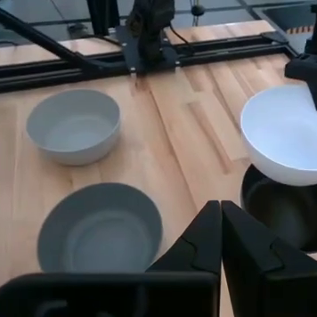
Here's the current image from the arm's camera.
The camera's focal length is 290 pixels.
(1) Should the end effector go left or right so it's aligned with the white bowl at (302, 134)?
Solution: Right.
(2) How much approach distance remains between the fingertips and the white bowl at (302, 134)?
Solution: 317 millimeters.
